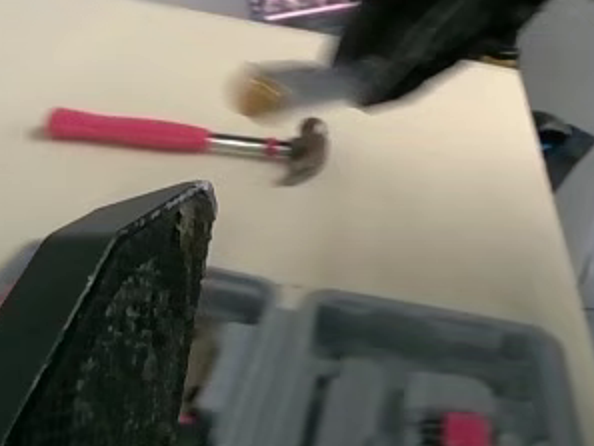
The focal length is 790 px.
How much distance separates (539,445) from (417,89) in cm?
13.7

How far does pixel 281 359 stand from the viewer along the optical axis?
319 millimetres

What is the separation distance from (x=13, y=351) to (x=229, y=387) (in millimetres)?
237

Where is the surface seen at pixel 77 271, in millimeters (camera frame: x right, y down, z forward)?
(-19, 4, 75)

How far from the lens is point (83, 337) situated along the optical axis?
70 millimetres

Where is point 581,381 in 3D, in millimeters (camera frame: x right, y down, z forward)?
(123, 69, 337)

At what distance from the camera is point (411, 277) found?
1.311 ft

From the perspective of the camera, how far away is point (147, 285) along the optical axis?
85mm

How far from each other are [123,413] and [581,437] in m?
0.247

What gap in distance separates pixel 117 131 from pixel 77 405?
45.0 cm

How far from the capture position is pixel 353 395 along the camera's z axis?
0.999 feet

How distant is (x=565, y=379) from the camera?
0.312 metres

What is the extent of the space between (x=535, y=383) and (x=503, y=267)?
0.351 feet

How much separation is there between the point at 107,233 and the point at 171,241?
0.045ft

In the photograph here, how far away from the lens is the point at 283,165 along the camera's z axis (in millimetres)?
499

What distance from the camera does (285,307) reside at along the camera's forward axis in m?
0.341

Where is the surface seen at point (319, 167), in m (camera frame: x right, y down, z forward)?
(0.015, -0.035, 0.498)

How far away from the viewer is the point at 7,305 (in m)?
0.073
